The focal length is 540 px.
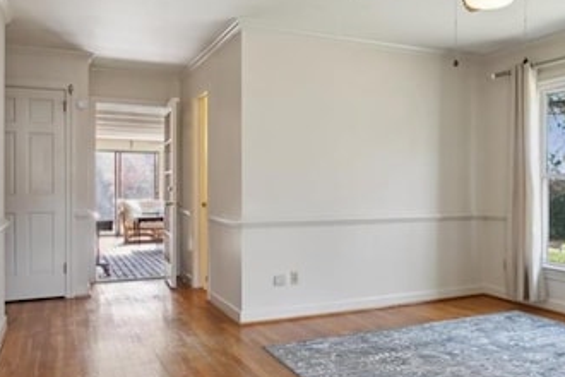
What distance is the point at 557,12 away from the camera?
415cm

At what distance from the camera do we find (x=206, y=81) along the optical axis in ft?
18.6

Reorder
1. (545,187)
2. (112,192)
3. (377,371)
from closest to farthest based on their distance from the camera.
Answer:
(377,371)
(545,187)
(112,192)

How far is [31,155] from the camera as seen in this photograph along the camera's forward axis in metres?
5.62

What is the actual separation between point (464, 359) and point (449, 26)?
2769 mm

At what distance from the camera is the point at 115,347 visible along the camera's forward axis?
4003 mm

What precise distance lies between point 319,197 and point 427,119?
1461 millimetres

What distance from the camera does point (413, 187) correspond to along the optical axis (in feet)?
17.3

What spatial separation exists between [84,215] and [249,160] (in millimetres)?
2303

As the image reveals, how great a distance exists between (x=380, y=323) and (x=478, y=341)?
2.90ft

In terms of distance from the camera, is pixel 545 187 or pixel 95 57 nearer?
pixel 545 187

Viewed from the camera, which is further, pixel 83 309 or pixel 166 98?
pixel 166 98

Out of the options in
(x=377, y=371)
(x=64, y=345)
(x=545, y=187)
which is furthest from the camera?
(x=545, y=187)

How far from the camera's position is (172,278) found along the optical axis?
21.2ft

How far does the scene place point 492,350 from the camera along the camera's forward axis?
3.65 meters

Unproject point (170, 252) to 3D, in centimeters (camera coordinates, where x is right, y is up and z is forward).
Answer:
(-132, -77, 661)

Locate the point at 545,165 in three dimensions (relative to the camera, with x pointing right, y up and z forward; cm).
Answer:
(256, 22, 500)

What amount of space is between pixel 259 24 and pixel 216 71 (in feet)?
2.95

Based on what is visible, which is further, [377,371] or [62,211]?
[62,211]

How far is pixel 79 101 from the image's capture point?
5826 millimetres

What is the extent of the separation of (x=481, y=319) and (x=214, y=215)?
2.66 metres

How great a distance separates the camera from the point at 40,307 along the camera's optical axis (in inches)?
210

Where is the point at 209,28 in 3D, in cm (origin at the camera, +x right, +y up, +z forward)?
(-61, 139, 475)
